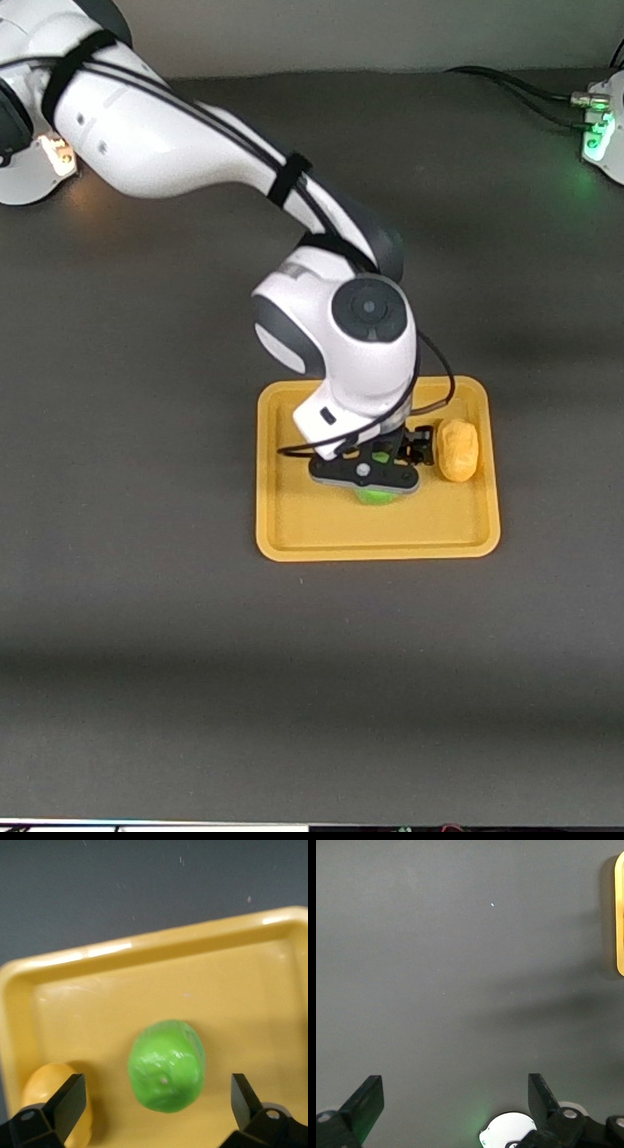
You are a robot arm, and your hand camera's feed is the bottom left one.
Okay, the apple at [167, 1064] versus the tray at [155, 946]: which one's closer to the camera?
the apple
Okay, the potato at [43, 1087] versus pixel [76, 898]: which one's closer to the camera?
the potato at [43, 1087]
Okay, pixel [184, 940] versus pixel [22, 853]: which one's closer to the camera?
pixel [184, 940]
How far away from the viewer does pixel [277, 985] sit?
~235 mm
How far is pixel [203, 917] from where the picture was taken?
~247 mm
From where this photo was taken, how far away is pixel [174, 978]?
~249 mm
